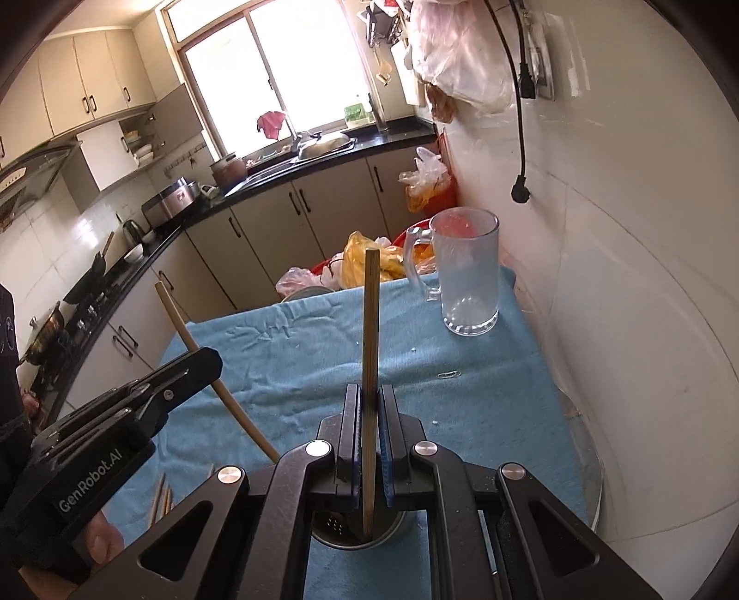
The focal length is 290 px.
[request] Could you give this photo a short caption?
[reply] Robot gripper holding a chopstick in a kitchen
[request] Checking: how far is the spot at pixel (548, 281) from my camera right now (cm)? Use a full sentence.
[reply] In this image, the depth of the spot at pixel (548, 281) is roughly 45.6 centimeters.
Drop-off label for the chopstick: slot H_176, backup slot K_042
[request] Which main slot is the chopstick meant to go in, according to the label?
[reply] H_176
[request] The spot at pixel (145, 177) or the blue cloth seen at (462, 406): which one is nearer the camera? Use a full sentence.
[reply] Looking at the spot at pixel (145, 177) and the blue cloth seen at (462, 406), the camera sits closer to the blue cloth seen at (462, 406).
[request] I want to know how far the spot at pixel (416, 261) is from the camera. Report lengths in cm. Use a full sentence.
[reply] The camera depth at the spot at pixel (416, 261) is 79.2 centimeters.
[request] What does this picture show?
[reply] A black gripper holds a wooden stick over a metal container on a cloth-covered table, with a clear mug nearby and kitchen cabinets and a window behind.
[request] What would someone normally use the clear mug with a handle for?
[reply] Drinking beverages
